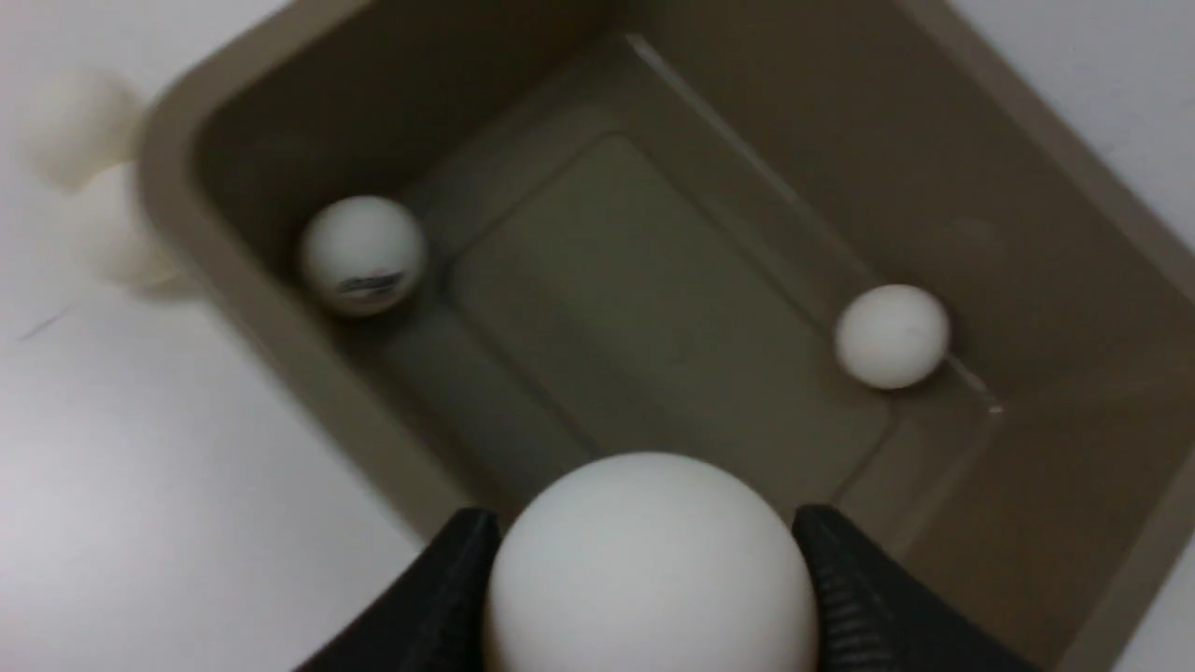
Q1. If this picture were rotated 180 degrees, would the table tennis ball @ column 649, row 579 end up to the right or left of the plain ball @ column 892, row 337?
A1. Right

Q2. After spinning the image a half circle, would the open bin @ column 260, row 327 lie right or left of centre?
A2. Right

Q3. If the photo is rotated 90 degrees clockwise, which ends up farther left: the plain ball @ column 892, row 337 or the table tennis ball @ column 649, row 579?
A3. The table tennis ball

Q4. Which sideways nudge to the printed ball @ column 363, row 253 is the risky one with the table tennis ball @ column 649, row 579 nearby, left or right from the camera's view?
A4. Right

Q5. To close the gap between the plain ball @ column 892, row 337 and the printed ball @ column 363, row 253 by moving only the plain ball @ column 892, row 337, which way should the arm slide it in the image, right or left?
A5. Left

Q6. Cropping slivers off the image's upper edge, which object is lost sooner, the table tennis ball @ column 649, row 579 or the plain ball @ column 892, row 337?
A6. The plain ball

